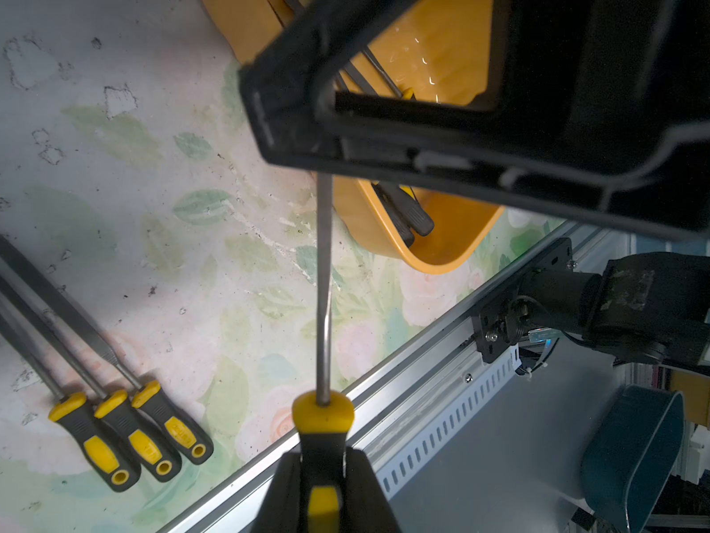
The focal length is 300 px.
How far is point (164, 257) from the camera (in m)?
0.18
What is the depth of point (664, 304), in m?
0.24
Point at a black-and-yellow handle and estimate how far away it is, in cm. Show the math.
Pixel: (108, 456)
Endpoints: (62, 401), (134, 483)
Apparent size = sqrt((134 - 62)^2 + (483 - 401)^2) = 109 px
Real size ≈ 6.0 cm
Distance from the camera = focal length * real size / apparent size = 300 * 6.0 / 109 = 16.5 cm
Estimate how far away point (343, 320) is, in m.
0.24
